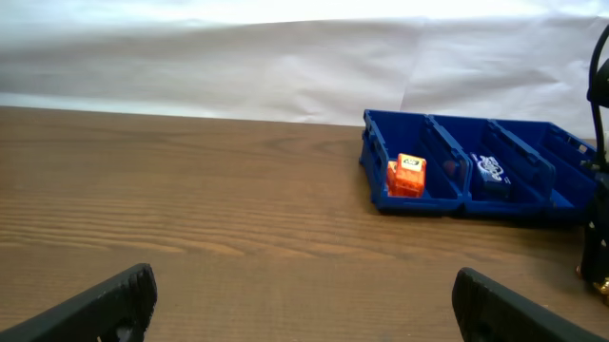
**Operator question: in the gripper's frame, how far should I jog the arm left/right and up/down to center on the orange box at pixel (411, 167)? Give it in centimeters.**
Right by 12.8 cm, then down by 9.9 cm

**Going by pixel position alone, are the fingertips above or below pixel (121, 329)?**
Above

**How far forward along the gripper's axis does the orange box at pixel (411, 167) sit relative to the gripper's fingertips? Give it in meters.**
0.298 m

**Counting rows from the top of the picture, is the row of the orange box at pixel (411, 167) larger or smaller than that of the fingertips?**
Smaller

